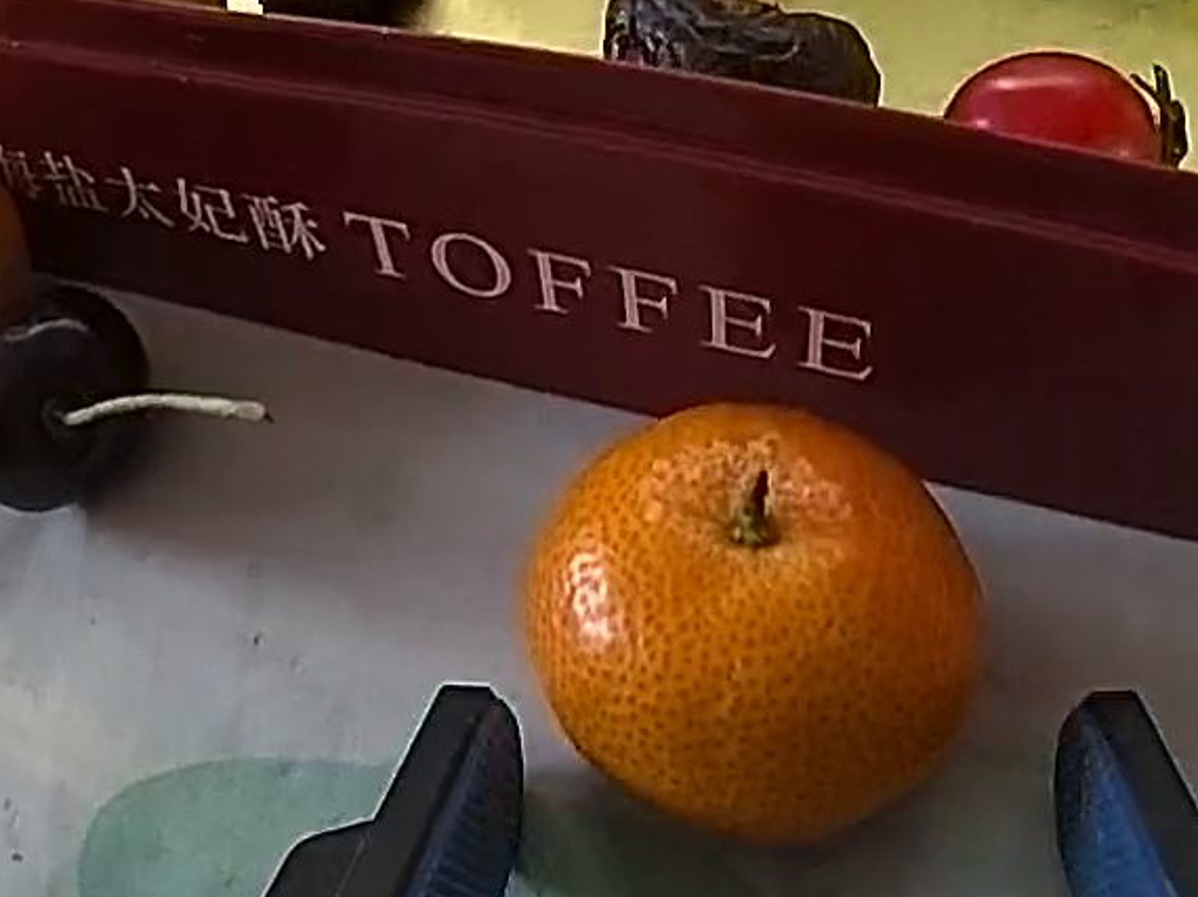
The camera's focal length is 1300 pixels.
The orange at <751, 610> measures 1.6 inches across.
